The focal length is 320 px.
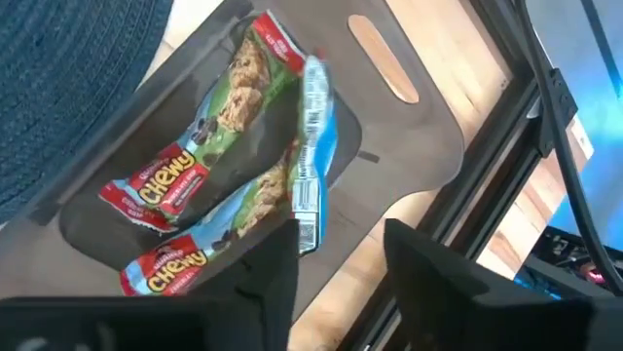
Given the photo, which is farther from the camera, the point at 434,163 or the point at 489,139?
the point at 489,139

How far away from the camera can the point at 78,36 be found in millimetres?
155

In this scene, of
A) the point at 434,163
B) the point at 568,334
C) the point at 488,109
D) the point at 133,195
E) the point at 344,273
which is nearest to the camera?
the point at 568,334

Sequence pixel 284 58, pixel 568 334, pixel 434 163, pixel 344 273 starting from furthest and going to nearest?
pixel 344 273 → pixel 434 163 → pixel 284 58 → pixel 568 334

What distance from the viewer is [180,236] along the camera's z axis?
18.4 cm

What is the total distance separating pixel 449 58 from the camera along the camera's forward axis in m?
0.258

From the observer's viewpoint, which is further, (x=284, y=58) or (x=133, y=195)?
(x=284, y=58)

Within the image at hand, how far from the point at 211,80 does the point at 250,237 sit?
0.095m

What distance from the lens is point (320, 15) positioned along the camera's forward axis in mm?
170

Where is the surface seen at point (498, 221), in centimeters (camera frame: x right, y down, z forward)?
(18.4, 4.3, 30.9)

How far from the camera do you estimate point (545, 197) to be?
361 millimetres

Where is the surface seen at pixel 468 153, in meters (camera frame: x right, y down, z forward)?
(0.145, -0.023, 0.292)

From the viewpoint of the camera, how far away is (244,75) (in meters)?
0.171

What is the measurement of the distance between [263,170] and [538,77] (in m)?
0.267

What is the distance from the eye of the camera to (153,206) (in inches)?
6.51

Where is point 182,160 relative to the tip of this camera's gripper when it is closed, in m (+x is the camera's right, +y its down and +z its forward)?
(-0.078, -0.028, 0.055)

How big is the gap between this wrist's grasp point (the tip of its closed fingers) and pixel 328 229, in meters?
0.142

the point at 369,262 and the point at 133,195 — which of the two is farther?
the point at 369,262

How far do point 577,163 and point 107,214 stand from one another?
484 mm

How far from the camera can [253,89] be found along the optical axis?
0.177m

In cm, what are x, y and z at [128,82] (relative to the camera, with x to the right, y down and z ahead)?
(-9.9, -5.1, 16.8)

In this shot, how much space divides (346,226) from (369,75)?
0.410ft

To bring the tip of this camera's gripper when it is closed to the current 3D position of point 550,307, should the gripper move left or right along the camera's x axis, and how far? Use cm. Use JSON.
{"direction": "right", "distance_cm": 2.0}

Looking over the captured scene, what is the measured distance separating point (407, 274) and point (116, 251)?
0.175 m

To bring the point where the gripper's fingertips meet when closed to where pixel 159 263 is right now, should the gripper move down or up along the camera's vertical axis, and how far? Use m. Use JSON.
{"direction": "down", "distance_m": 0.029}

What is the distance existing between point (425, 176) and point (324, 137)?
3.30 inches

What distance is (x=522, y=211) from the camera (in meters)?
0.344
